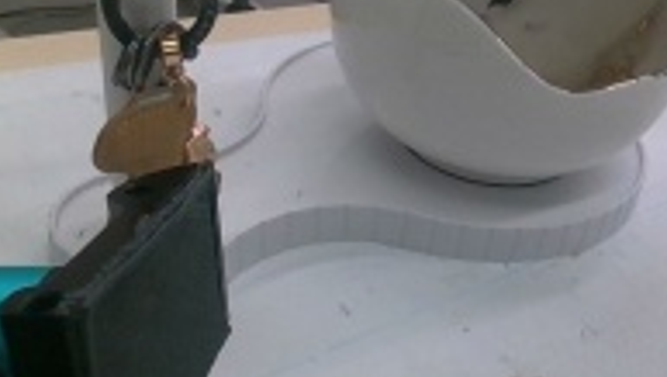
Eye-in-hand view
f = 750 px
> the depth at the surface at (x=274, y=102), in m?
Close to 0.330m.
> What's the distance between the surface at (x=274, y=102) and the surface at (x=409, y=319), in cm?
Around 12.9cm.
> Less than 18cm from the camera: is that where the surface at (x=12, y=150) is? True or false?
false
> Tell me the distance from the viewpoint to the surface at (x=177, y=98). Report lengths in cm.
Roughly 21.0cm from the viewpoint.
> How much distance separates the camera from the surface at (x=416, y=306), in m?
The camera is 0.247m from the surface at (x=416, y=306).
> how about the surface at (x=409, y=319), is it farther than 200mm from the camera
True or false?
true
